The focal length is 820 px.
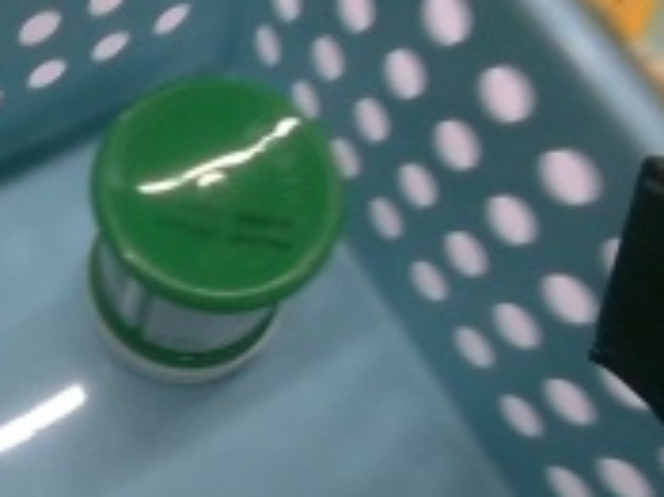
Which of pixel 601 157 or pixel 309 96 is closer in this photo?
pixel 601 157

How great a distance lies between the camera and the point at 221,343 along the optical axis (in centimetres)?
14.9

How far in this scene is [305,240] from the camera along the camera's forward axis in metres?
0.128

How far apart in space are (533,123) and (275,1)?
0.064 metres

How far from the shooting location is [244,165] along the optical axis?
130mm

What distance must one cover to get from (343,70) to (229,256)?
5.2 cm

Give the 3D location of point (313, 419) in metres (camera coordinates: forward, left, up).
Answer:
(0.174, 0.005, -0.036)

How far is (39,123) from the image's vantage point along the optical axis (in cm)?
17.4

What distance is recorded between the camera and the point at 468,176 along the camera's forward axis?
144mm

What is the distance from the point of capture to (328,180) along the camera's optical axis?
0.435 feet

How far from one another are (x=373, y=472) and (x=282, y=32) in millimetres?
92

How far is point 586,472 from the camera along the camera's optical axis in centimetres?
15.6

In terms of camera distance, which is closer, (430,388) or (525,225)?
(525,225)

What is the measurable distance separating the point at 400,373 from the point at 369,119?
0.056 meters

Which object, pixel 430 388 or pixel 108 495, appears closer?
pixel 108 495

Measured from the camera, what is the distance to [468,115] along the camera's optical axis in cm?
13.8

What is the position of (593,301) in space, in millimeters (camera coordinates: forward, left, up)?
(134, -38, -8)
